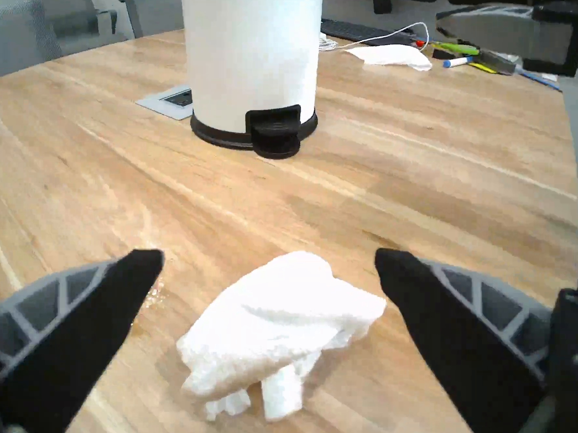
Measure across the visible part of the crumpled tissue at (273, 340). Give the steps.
Physical span ≈ 6.5 cm
Endpoints: (220, 293), (309, 372)
Apparent span = √((309 - 220)² + (372 - 293)²) = 119 px
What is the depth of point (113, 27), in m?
2.17
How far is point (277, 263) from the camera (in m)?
0.17
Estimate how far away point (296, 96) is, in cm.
38.2
